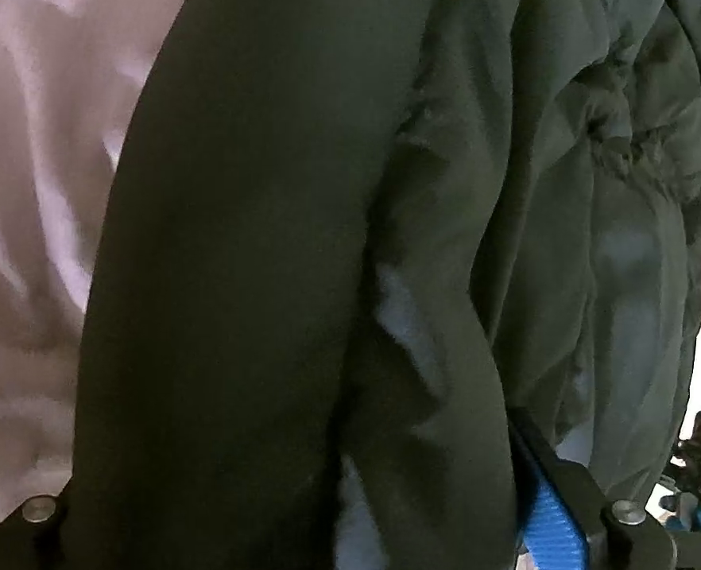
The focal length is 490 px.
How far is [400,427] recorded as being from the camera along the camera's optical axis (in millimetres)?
82

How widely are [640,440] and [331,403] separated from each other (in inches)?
6.34

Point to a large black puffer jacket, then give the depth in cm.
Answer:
(404, 138), 8.7 cm

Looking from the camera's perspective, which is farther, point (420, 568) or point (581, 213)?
point (581, 213)

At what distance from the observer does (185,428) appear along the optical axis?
0.239ft

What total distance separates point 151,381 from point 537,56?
10.5 centimetres

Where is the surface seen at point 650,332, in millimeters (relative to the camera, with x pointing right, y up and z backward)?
(108, -17, -152)

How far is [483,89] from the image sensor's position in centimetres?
9.1

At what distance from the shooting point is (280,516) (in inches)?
3.05

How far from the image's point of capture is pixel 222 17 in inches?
2.81

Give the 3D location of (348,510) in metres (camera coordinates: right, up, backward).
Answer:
(0.000, -0.039, -0.079)

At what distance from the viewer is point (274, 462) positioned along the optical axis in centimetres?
7.8

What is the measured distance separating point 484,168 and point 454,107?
1.4 centimetres

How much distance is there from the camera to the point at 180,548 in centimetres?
7.1

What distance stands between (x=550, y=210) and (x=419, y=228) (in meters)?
0.06

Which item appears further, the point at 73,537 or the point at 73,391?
the point at 73,391

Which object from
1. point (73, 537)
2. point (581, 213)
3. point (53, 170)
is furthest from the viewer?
point (581, 213)

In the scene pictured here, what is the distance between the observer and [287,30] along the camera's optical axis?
0.07 metres
